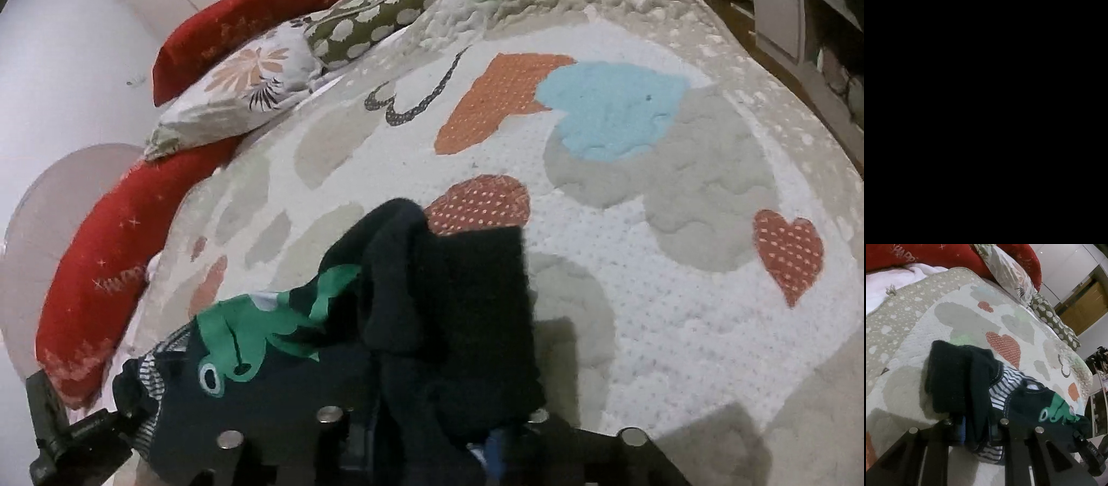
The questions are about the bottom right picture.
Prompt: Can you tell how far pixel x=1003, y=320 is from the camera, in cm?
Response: It's about 28.7 cm away.

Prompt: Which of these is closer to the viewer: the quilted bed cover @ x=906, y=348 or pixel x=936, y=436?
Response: That's pixel x=936, y=436.

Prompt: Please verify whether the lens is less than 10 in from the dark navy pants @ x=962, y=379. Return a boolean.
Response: true

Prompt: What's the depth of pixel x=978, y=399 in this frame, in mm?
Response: 101 mm, roughly.

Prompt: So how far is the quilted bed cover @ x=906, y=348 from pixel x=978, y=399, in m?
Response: Around 0.117 m, point to point.

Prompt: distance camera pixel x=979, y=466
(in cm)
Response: Maybe 10.2 cm.

